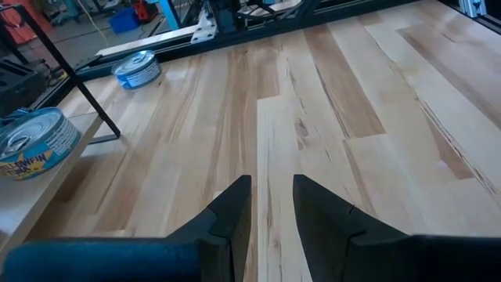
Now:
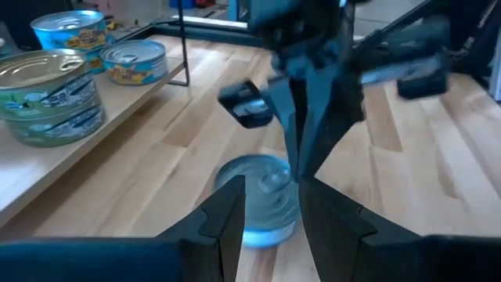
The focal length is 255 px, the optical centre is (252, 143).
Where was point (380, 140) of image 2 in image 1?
[354, 126]
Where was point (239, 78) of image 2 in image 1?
[176, 104]
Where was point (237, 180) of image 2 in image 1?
on the gripper
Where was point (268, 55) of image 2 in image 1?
[203, 61]
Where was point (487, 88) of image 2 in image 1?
[457, 6]
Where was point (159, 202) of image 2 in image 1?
out of view
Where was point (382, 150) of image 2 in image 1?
[359, 139]
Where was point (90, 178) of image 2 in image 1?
out of view
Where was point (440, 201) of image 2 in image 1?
[452, 188]
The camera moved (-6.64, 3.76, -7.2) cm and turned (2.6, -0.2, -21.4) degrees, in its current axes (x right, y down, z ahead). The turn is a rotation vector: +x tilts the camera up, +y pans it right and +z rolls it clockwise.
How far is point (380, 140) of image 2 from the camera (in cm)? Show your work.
Match in image 1: (354, 126)
Lens distortion: small
Corrected for the turn = (354, 126) rotated by (-2.6, 0.2, 21.4) degrees = (352, 176)
Shift in y = 176 - 140 = 36 px
Pixels from centre = 176 - 143 = 33 px
Depth = (focal length * move down - pixels from centre * move ahead) / shift = (255 * 3.76 - 33 * (-7.2)) / 36 = (958.8 - (-237.6)) / 36 = 1196.4 / 36 = 33.2 cm
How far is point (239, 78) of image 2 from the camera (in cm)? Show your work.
Match in image 1: (176, 104)
Lens distortion: small
Corrected for the turn = (176, 104) rotated by (-2.6, 0.2, 21.4) degrees = (195, 91)
Shift in x = 195 - 239 = -44 px
Pixels from centre = 195 - 252 = -57 px
Depth = (focal length * move right - pixels from centre * move ahead) / shift = (255 * (-6.64) - (-57) * (-7.2)) / (-44) = (-1693.2 - 410.4) / (-44) = -2103.6 / (-44) = 47.8 cm
